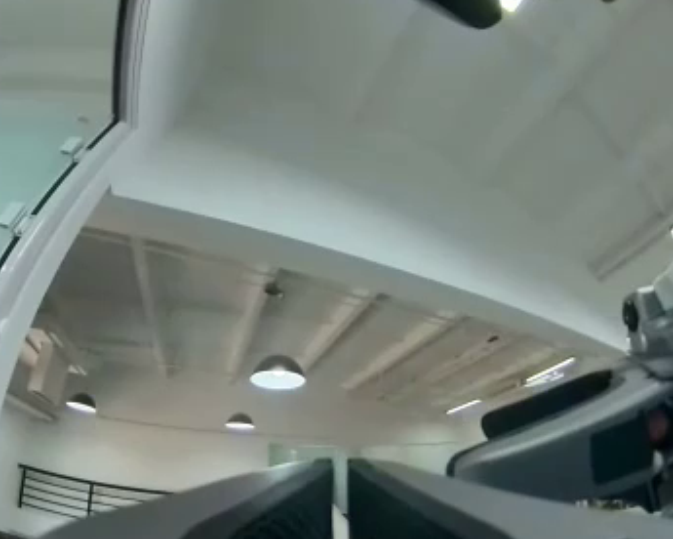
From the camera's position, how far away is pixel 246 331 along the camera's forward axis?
169.12 inches

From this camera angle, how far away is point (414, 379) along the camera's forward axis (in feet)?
19.970

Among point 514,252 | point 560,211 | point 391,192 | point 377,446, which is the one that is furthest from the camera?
point 377,446

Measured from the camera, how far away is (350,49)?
1825 millimetres

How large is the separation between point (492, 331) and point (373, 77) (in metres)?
4.356

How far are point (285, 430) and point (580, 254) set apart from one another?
6132 millimetres

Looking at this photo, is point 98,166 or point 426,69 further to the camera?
point 426,69

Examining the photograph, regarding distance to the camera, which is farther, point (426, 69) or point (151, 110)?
point (426, 69)

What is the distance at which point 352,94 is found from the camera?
2.057m

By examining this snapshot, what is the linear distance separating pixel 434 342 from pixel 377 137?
3774 mm

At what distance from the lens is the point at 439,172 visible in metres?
2.395

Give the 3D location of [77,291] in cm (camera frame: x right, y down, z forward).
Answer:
(-343.9, 17.8, 320.4)

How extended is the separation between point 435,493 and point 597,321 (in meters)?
3.776

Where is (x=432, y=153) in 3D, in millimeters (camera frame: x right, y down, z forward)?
(825, -1038, 2485)

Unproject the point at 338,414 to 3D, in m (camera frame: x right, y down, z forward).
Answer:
(0.029, 3.269, 6.099)

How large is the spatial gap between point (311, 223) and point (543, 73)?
230.3 cm

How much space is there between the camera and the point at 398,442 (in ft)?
19.966

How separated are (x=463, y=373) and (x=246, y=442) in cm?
472.2

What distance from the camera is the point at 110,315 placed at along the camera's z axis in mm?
3627

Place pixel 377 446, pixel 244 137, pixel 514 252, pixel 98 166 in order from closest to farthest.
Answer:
pixel 98 166 → pixel 244 137 → pixel 514 252 → pixel 377 446

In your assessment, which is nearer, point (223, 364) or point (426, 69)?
point (426, 69)

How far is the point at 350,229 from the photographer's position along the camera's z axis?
1.419 metres

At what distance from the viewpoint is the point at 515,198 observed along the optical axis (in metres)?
2.833
